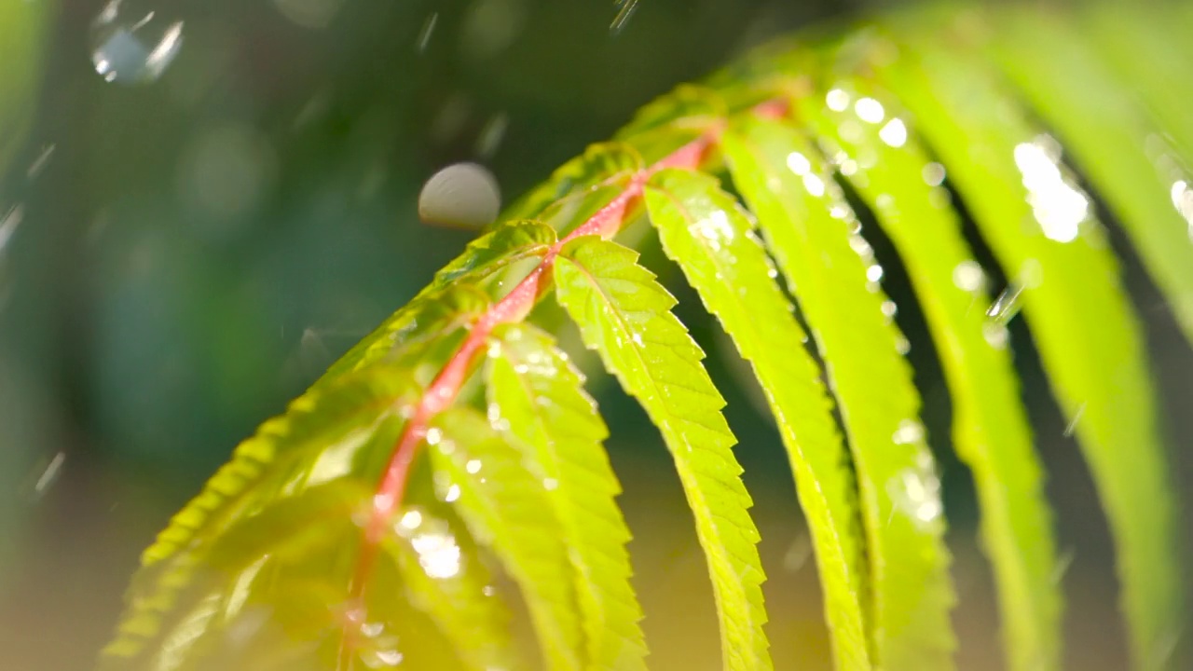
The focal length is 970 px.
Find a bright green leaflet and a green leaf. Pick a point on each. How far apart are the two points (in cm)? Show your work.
Bright green leaflet: at (963, 366), depth ≈ 12.4 cm
Green leaf: at (857, 386), depth ≈ 11.5 cm
Difference in the image plane ≈ 1.6 cm
Depth difference = 12.4 - 11.5 = 0.9 cm
Straight-line distance = √(difference in the image plane² + depth difference²) = √(1.6² + 0.9²) = 1.8 cm
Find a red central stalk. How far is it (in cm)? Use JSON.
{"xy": [484, 330], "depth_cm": 11.4}
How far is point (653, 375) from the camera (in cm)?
10.4
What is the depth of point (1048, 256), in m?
0.132
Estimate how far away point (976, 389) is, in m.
0.124
